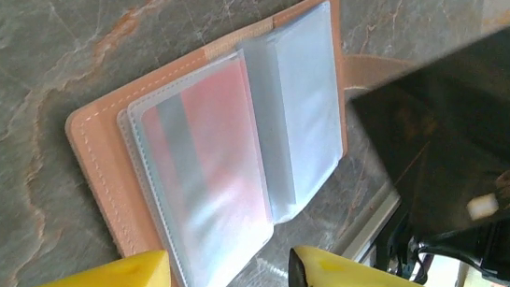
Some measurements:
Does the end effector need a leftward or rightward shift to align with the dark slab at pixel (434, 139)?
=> Confirmed: right.
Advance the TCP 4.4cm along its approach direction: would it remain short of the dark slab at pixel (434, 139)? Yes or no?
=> yes
